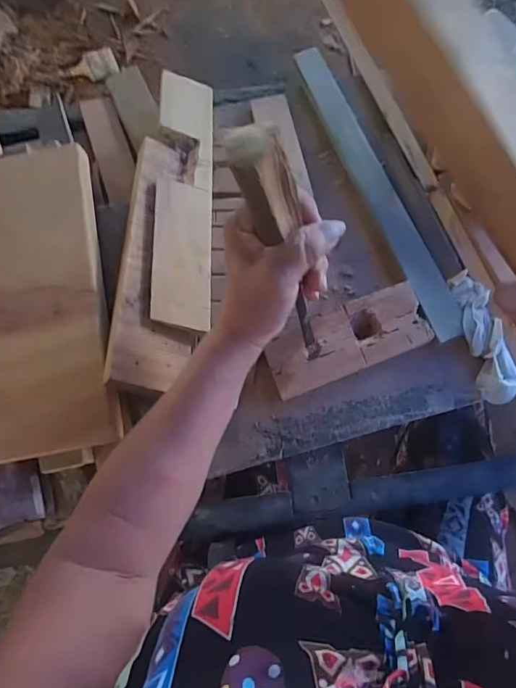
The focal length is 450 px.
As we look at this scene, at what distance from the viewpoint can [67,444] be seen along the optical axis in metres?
0.387

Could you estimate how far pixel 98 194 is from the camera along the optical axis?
0.537 metres

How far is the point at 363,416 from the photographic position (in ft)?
1.433

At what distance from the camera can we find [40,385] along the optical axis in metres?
0.404

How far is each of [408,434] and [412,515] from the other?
0.117m

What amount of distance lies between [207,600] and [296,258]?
20.5cm

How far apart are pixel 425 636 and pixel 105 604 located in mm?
194

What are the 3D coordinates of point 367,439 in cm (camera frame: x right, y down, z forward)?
(28.3, 25.0, 110.4)

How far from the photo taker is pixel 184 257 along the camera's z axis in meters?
0.435

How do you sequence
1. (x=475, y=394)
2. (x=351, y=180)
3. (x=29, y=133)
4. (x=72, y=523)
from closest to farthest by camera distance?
1. (x=72, y=523)
2. (x=475, y=394)
3. (x=351, y=180)
4. (x=29, y=133)

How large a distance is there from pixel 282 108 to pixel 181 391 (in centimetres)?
39.4

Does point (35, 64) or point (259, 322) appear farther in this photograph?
point (35, 64)

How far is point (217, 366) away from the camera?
1.063 feet

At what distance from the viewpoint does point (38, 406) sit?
15.72 inches

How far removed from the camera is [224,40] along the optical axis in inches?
58.08

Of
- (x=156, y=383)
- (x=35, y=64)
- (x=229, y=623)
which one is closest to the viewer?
(x=229, y=623)

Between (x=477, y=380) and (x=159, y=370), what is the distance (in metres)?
0.314

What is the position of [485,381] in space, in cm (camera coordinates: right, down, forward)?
(23.4, 4.0, 43.2)

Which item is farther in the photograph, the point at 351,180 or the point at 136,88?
the point at 136,88

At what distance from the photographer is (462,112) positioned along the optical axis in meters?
0.190

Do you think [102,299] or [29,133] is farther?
[29,133]

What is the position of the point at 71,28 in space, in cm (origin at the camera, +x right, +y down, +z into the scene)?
(-58.2, -99.3, 166.0)

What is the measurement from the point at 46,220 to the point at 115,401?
17.7cm
